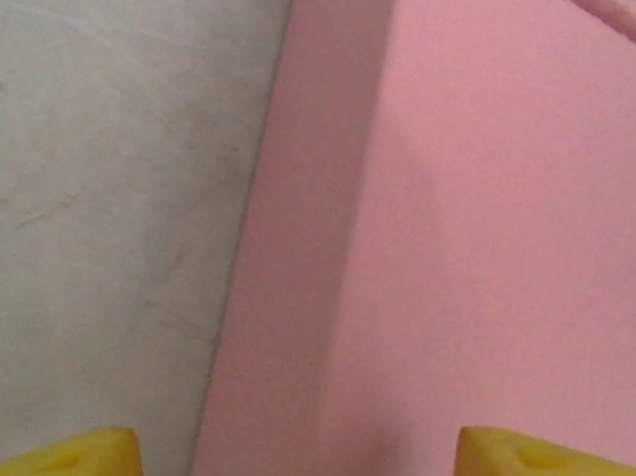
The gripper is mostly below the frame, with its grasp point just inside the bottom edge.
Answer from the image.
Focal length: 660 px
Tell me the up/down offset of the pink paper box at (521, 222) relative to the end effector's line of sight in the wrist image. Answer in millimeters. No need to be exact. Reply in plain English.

Go 22mm up.

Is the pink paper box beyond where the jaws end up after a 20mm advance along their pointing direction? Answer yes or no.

yes

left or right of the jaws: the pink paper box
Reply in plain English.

Looks like right.

